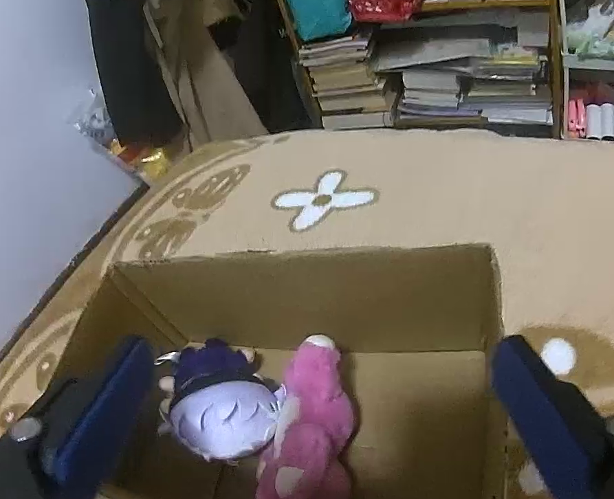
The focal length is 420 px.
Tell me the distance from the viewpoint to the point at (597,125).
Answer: It's roughly 86.4cm from the lens.
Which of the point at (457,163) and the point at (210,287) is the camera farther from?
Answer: That's the point at (457,163).
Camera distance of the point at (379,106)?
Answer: It's 108.9cm away.
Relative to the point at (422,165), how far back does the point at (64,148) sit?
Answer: Close to 66.1cm.
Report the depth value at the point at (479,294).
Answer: Looks like 21.5cm.
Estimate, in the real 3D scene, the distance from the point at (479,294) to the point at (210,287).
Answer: That's roughly 16.1cm.
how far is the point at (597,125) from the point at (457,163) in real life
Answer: I get 76.2cm.
